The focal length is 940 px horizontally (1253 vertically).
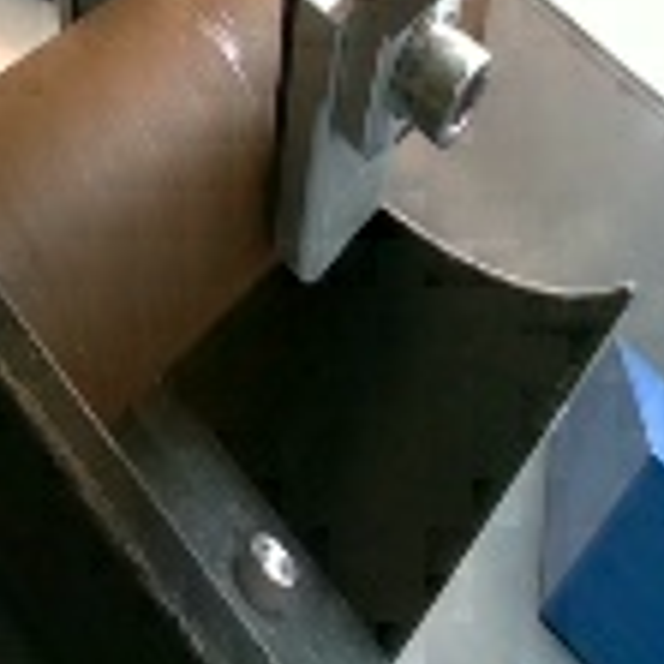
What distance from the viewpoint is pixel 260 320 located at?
193mm

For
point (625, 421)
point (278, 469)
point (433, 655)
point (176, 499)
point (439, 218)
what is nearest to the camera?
point (176, 499)

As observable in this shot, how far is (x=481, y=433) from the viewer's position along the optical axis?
179 mm

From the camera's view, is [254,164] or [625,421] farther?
[625,421]

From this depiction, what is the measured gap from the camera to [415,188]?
2.026 ft

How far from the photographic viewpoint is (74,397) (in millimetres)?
96

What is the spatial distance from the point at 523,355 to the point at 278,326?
4.8cm

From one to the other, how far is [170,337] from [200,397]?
2.82 inches

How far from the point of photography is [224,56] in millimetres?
124

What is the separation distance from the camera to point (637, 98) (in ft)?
1.966

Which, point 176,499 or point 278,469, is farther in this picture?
point 278,469

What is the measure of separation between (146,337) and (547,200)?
1.660ft

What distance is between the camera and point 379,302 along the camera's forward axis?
184 millimetres

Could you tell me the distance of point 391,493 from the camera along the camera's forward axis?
0.606 ft

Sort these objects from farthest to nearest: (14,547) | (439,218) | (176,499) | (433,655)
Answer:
(439,218), (433,655), (176,499), (14,547)

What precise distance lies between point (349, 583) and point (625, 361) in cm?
26.3

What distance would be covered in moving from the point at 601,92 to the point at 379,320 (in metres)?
0.460

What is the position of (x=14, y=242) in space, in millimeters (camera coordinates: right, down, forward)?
(-39, -8, 109)

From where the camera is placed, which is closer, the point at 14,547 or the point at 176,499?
the point at 14,547

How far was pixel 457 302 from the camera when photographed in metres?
0.179

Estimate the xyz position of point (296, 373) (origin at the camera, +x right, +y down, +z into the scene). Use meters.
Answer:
(-0.008, 0.006, 0.190)

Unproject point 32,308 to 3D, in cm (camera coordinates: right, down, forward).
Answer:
(-3.6, -0.2, 11.0)

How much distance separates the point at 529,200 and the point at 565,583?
0.339 m
